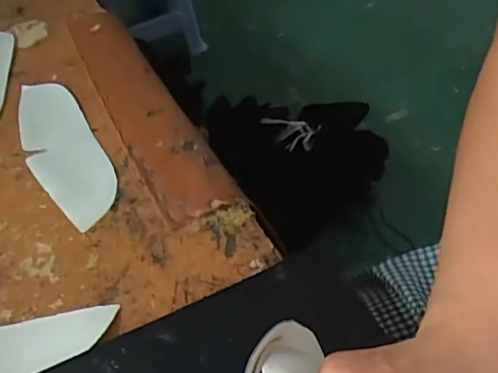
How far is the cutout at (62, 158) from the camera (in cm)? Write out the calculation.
Edge pixels: (23, 85), (100, 219)
Actual size ≈ 13.1 cm
Size in pixels = √((100 − 23)² + (219 − 85)²) = 155 px
Focal length ≈ 550 px
Distance = focal length × actual size ÷ size in pixels = 550 × 13.1 ÷ 155 = 46.5 cm
